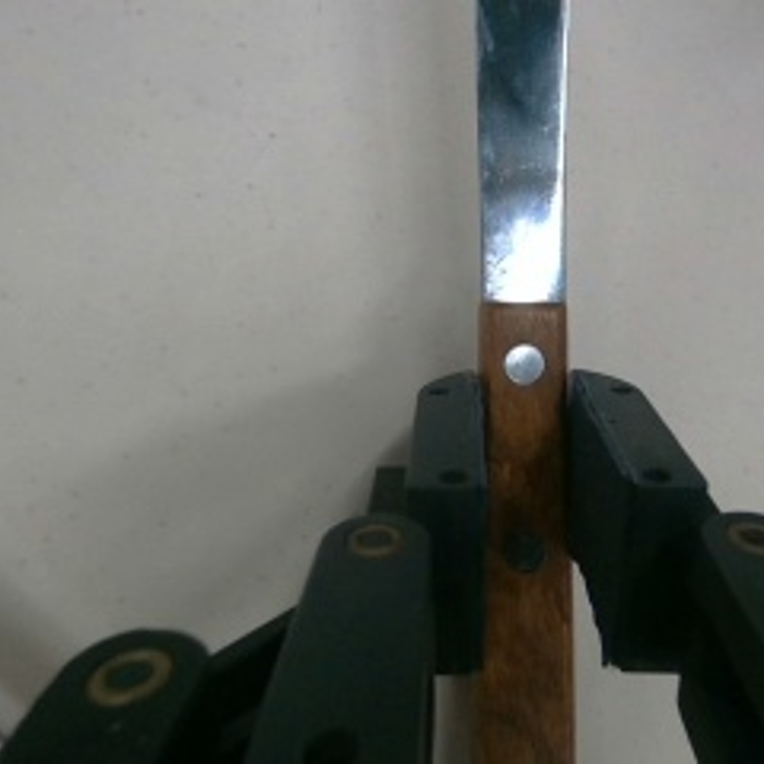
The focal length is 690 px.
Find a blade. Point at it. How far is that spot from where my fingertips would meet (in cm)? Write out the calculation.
Where the fingertips would meet: pixel (530, 421), depth ≈ 11.2 cm
Blade: pixel (526, 186), depth ≈ 9.1 cm
Ahead = object depth - fingertip depth = 9.1 - 11.2 = -2.1 cm
Right of the fingertips ≈ -0.3 cm
Down from the fingertips ≈ -3.2 cm
Distance = √(ahead² + right² + down²) = √((-2.1)² + (-0.3)² + (-3.2)²) = 3.8 cm
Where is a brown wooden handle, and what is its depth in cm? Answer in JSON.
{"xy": [526, 686], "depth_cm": 8.9}
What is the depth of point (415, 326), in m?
0.120
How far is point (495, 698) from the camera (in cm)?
8.9
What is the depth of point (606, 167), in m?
0.148
